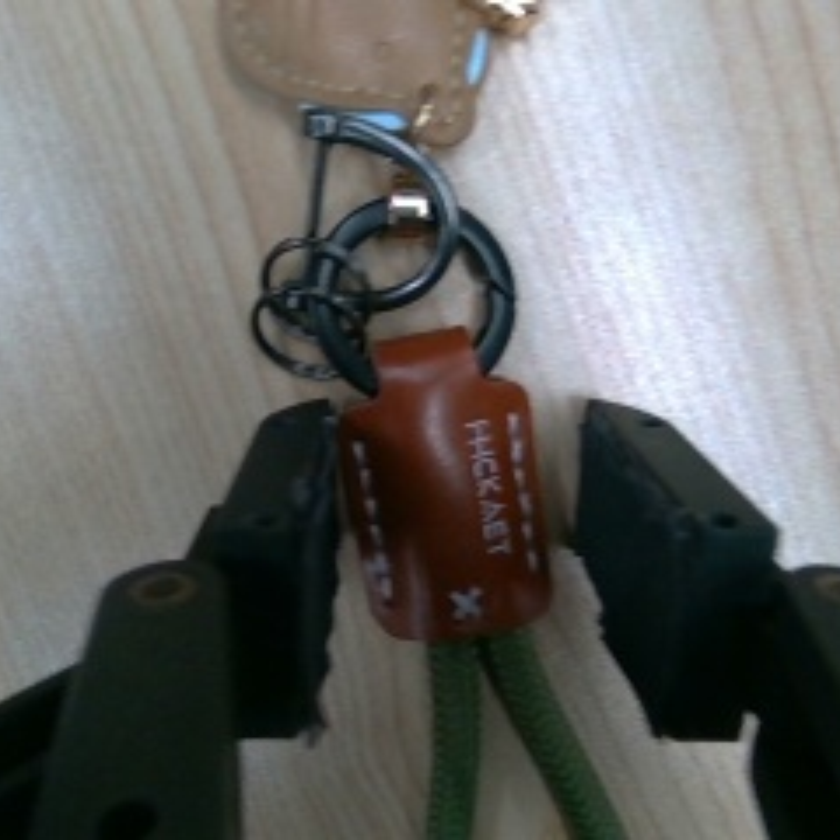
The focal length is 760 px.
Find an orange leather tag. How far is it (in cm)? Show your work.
Position in the image: (435, 442)
Edge pixels: (421, 333), (461, 635)
Size in pixels = sqrt((461 - 421)^2 + (635 - 333)^2) = 305 px
Actual size ≈ 4.0 cm
Depth = focal length * actual size / size in pixels = 760 * 4.0 / 305 = 10.0 cm
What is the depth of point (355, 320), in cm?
9.9
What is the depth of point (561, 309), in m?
0.106
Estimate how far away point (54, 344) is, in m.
0.107
